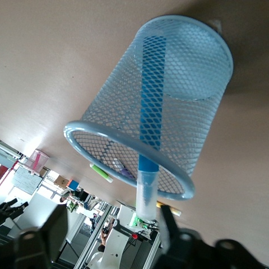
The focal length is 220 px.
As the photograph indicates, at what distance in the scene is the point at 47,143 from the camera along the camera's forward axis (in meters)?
0.76

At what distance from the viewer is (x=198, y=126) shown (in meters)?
0.12

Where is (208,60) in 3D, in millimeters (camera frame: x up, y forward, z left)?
(45, 132, -45)

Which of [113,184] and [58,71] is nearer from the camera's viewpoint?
[58,71]

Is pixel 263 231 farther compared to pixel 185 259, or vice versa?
pixel 263 231

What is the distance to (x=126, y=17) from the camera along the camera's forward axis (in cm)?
15.7

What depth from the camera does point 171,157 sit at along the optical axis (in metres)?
0.11

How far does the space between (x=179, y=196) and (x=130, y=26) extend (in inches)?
5.07

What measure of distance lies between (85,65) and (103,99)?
5.28 inches

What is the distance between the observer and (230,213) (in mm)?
454

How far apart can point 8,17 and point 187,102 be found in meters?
0.22

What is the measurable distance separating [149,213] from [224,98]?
11.1 centimetres

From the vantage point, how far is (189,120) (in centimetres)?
11.7

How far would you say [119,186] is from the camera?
83.4 centimetres

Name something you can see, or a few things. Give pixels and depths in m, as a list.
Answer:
- blue marker [150,140]: 0.105 m

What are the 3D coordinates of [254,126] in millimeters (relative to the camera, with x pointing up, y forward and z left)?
(7, 193, -106)

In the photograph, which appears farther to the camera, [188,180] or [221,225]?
[221,225]

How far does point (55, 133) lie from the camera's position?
57.1 centimetres
